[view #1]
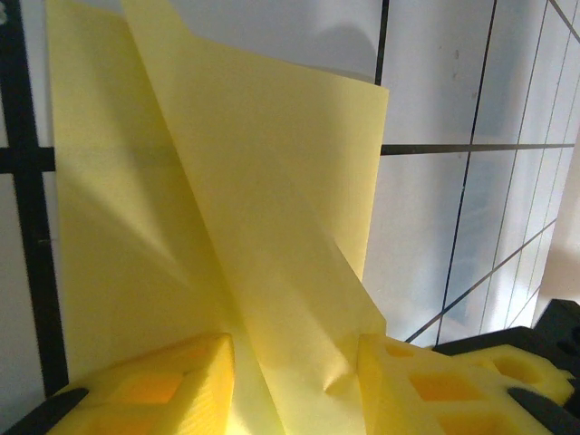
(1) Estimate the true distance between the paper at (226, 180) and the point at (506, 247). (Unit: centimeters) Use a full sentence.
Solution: The point at (506, 247) lies at a distance from the paper at (226, 180) of about 30.6 centimetres.
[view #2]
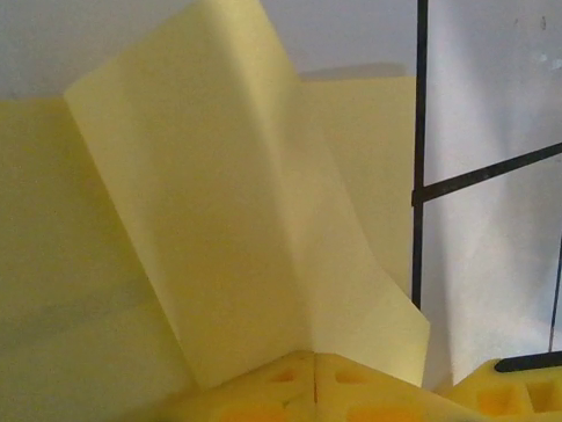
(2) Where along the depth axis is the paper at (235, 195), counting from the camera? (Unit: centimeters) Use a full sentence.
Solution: The photo places the paper at (235, 195) at a depth of 7.6 centimetres.
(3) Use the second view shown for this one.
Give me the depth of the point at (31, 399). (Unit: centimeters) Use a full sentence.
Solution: The camera's distance to the point at (31, 399) comes out to 6.2 centimetres.
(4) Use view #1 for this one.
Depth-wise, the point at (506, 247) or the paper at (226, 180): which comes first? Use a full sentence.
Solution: Between the point at (506, 247) and the paper at (226, 180), the one that comes first in depth is the paper at (226, 180).
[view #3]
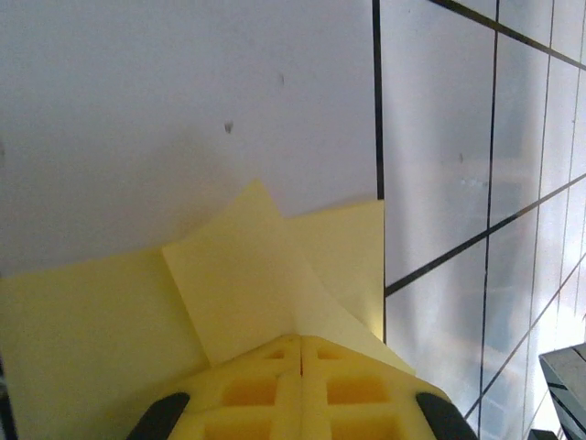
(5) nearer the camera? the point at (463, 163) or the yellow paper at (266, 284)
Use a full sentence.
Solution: Of the point at (463, 163) and the yellow paper at (266, 284), the lower depth value goes to the yellow paper at (266, 284).
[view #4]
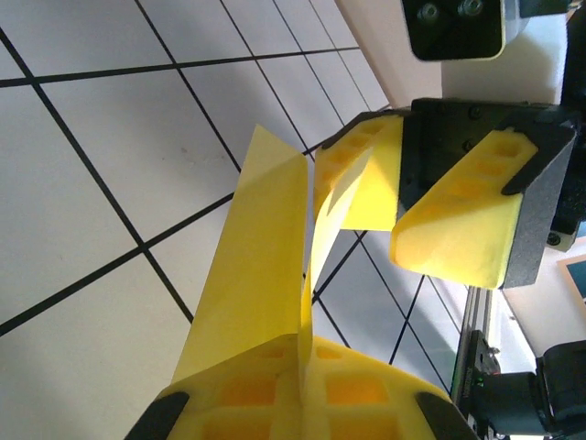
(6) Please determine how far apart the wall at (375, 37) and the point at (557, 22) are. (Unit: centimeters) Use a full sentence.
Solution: The straight-line distance between the wall at (375, 37) and the point at (557, 22) is 52.1 centimetres.
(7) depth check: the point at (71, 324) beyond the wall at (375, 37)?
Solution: No
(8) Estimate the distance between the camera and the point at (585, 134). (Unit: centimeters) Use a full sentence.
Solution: The photo places the point at (585, 134) at a depth of 14.3 centimetres.
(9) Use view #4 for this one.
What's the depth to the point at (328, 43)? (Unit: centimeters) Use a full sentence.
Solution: The point at (328, 43) appears at a camera distance of 47.7 centimetres.
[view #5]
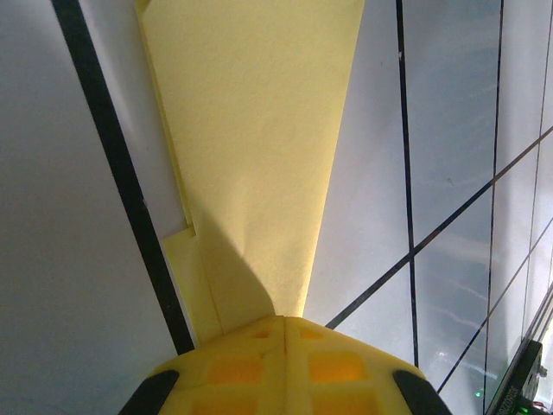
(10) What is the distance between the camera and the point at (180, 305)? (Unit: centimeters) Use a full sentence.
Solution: The point at (180, 305) has a depth from the camera of 7.4 centimetres.
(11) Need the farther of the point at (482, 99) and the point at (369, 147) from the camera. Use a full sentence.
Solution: Seen from the camera, of the point at (482, 99) and the point at (369, 147) the further one is the point at (482, 99).
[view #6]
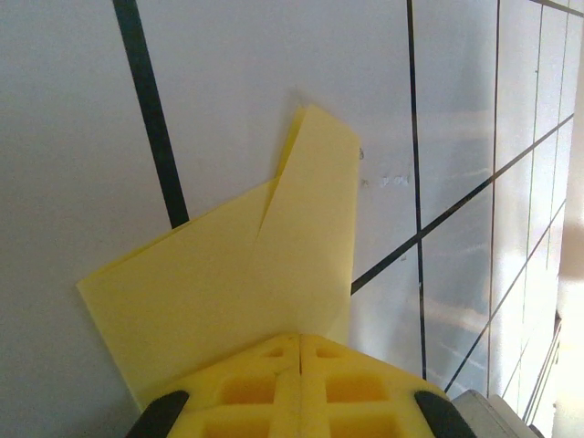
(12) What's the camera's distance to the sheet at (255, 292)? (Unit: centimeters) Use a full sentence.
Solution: Along the camera's viewing axis, the sheet at (255, 292) is 8.6 centimetres out.
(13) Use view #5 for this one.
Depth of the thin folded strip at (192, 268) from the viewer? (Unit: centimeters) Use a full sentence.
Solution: From where the picture was taken, the thin folded strip at (192, 268) is about 7.5 centimetres away.
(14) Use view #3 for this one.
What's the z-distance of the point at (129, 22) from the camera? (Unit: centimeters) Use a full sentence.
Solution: The point at (129, 22) sits 6.1 centimetres from the camera.
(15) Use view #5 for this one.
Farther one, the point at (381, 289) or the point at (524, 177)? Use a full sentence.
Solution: Of the point at (381, 289) and the point at (524, 177), the one sitting further away is the point at (524, 177).
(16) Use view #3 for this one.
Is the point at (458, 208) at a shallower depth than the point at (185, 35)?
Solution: No
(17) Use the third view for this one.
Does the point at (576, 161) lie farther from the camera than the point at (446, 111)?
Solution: Yes
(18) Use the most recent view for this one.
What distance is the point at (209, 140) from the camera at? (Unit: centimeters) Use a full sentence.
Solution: The distance between the lens and the point at (209, 140) is 7.3 centimetres.
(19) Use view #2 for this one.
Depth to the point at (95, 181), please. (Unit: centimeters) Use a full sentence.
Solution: The point at (95, 181) lies at roughly 6.2 centimetres from the camera.
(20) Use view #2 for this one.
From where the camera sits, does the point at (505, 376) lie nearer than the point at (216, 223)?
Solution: No
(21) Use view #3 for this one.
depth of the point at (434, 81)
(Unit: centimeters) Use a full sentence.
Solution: From where the picture was taken, the point at (434, 81) is about 13.4 centimetres away.
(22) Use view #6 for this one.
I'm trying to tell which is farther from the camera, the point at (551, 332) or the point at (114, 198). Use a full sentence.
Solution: Of the point at (551, 332) and the point at (114, 198), the more remote from the camera is the point at (551, 332).
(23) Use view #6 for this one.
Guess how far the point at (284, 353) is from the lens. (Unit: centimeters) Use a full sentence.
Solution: The point at (284, 353) lies at roughly 7.9 centimetres from the camera.
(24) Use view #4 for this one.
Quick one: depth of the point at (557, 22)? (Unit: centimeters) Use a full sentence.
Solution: In camera coordinates, the point at (557, 22) has a depth of 13.8 centimetres.
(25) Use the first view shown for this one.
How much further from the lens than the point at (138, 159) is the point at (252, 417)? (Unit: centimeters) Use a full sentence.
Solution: Measured from the camera, the point at (252, 417) sits behind the point at (138, 159) by 4.1 centimetres.
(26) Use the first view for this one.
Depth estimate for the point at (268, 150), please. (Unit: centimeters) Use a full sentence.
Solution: The range from the camera to the point at (268, 150) is 8.4 centimetres.
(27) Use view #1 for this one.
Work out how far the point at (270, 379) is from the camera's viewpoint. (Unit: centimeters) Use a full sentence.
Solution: The point at (270, 379) sits 9.3 centimetres from the camera.
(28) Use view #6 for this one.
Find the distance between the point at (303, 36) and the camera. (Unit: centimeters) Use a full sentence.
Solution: The camera is separated from the point at (303, 36) by 8.8 centimetres.
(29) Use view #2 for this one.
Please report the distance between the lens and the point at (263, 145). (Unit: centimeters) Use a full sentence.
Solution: Seen from the camera, the point at (263, 145) lies at a depth of 7.8 centimetres.
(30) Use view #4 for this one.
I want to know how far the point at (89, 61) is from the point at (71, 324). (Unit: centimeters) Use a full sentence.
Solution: The point at (89, 61) and the point at (71, 324) sit about 14.9 centimetres from each other.
